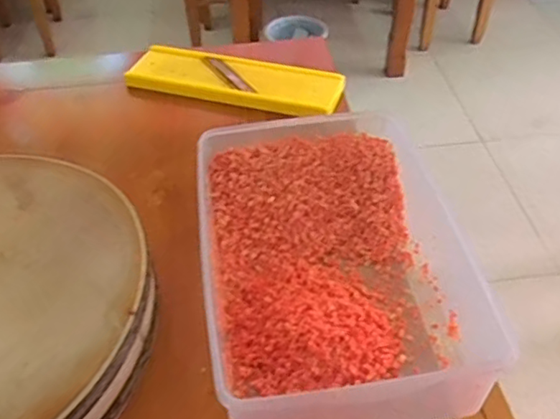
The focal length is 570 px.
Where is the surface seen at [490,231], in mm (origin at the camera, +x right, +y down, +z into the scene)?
(646, 67, 1754)

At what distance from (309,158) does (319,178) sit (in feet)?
0.088

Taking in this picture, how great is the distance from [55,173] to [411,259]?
1.397ft

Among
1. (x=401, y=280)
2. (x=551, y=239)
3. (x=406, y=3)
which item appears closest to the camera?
(x=401, y=280)

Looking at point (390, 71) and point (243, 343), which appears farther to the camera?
point (390, 71)

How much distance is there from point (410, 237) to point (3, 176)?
484mm

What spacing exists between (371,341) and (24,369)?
0.318 meters

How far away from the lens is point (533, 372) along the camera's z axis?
1.340 meters

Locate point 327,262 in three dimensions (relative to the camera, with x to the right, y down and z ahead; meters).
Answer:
(0.054, 0.061, 0.655)

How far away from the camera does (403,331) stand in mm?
582

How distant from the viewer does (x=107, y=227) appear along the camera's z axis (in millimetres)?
606

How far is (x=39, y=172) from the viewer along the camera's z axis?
26.63 inches

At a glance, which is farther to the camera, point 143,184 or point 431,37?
point 431,37

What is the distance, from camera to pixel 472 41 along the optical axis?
251.8cm

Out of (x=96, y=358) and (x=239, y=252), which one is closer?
(x=96, y=358)

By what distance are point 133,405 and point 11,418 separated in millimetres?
131

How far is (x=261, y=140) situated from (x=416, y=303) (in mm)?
265

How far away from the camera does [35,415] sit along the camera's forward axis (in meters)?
0.455

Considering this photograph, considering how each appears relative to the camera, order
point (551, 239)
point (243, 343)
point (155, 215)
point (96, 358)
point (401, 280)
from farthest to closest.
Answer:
point (551, 239) > point (155, 215) > point (401, 280) > point (243, 343) > point (96, 358)

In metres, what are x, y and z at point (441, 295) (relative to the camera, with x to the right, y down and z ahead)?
(0.170, 0.091, 0.602)

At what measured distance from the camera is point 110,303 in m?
0.532

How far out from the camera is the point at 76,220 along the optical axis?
61.9cm

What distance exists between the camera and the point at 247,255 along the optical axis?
0.657 meters
